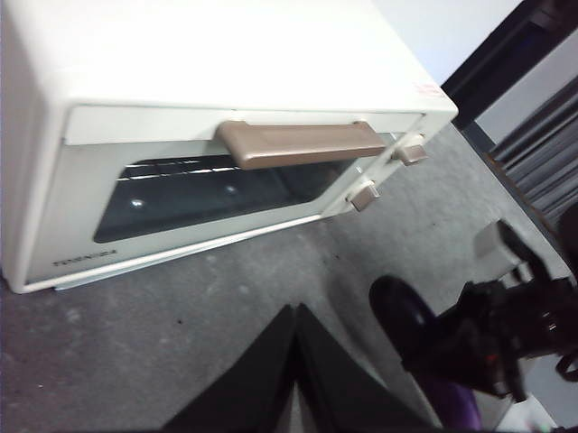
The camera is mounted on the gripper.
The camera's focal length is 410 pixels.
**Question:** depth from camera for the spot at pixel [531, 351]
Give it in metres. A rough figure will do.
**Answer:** 0.32 metres from the camera.

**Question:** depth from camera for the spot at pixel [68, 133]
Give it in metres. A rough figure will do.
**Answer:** 0.17 metres from the camera.

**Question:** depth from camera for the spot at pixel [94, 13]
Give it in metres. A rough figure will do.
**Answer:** 0.19 metres from the camera.

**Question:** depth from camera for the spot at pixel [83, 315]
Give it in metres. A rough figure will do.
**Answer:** 0.31 metres from the camera.

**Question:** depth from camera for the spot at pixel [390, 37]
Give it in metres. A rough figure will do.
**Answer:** 0.40 metres from the camera.

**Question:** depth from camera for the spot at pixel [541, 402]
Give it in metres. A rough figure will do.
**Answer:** 0.57 metres from the camera.

